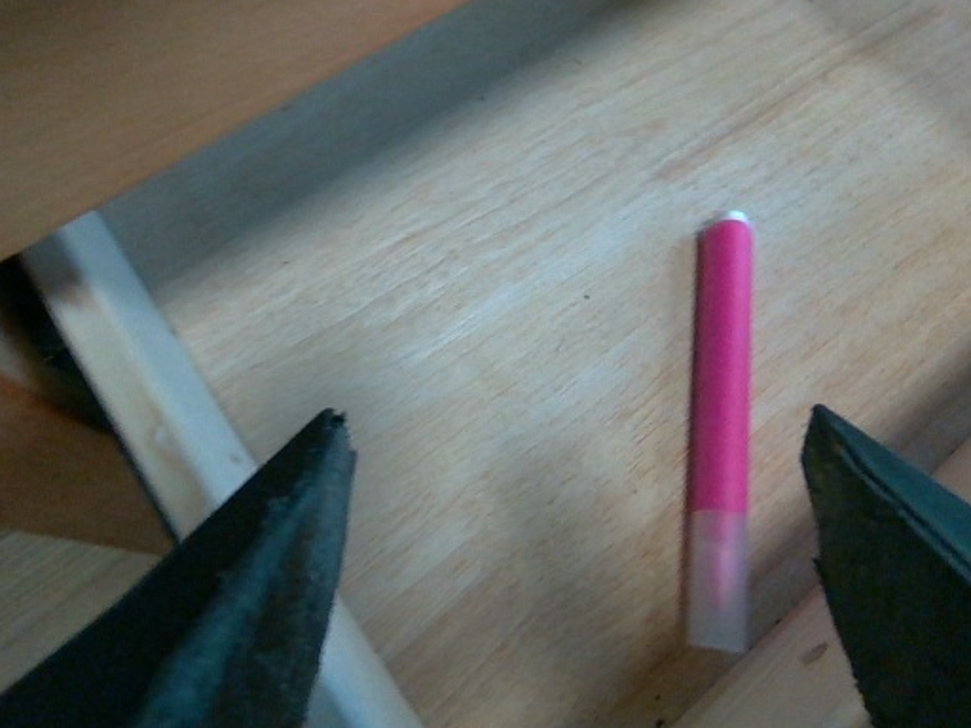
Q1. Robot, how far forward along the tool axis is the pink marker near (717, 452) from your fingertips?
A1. Close to 91 millimetres.

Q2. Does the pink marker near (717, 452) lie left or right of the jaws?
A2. Looks like right.

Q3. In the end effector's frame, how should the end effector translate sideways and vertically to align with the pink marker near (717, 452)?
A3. Move 56 millimetres to the right and 85 millimetres down.

